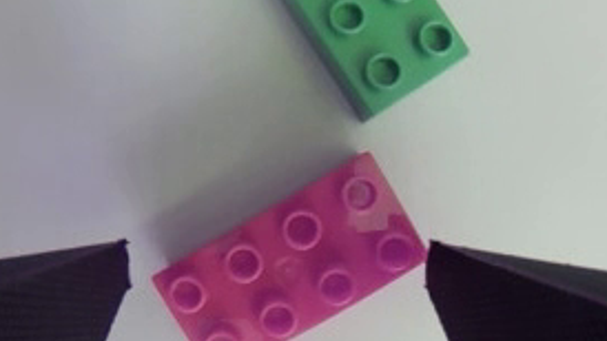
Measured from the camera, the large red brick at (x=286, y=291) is 12.1 centimeters away.
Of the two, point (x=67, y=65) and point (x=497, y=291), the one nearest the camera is point (x=497, y=291).
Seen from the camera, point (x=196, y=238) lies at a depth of 13.9 centimeters.
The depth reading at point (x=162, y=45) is 13.9 centimeters.
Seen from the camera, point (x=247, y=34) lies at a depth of 13.9 centimeters.
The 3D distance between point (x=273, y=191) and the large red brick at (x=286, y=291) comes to 3.0 centimeters.
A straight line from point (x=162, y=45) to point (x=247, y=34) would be 2.5 centimeters long.
